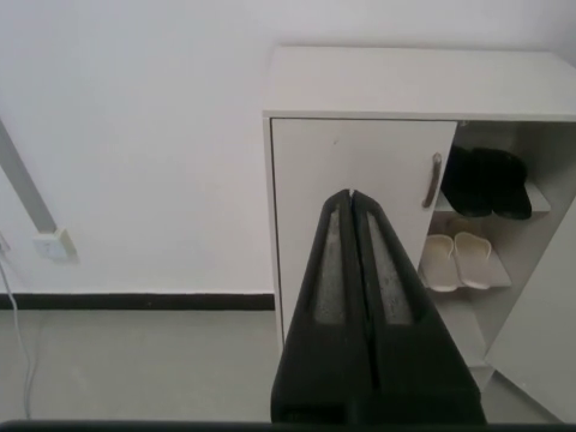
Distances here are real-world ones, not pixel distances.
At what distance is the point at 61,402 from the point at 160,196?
0.61 m

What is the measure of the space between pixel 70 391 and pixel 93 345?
0.13 metres

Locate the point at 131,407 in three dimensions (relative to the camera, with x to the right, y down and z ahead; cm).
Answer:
(-40.5, 49.8, 105.1)

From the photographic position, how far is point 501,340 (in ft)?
2.87

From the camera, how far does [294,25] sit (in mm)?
735

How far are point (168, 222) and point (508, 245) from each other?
827mm

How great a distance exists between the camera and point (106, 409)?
3.405ft

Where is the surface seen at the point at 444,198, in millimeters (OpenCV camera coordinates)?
(297, -33, 729)

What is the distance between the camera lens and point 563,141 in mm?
675

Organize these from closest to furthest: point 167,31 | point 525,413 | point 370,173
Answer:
1. point 370,173
2. point 167,31
3. point 525,413

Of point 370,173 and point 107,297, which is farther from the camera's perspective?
point 107,297

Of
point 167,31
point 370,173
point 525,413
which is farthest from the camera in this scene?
point 525,413

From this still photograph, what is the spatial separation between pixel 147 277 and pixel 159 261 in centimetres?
8.5

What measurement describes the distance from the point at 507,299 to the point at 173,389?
878 mm

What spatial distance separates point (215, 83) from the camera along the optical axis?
2.648ft

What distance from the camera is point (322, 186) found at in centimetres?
59.2

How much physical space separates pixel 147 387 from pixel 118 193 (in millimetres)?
524

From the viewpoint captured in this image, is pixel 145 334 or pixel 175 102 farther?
pixel 145 334

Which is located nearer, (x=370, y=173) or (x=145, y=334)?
(x=370, y=173)

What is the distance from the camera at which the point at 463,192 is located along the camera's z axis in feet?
2.37

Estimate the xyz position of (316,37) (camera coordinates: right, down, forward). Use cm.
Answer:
(5.4, -33.4, 74.3)

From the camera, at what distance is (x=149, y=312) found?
4.067 ft

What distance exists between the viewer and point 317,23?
73.0cm
